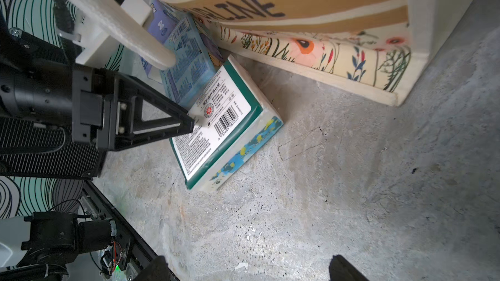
<question>A horizontal line sweeps up the photo from the bottom edge. Which of the green tissue pack seen at <221, 130> or the light blue pack seen at <187, 68> does it touch first?</question>
<answer>the green tissue pack</answer>
<question>From the camera's view, if the gripper moved a little rightward, would the space between it and the light blue pack seen at <187, 68> get larger or smaller?</question>
<answer>larger</answer>
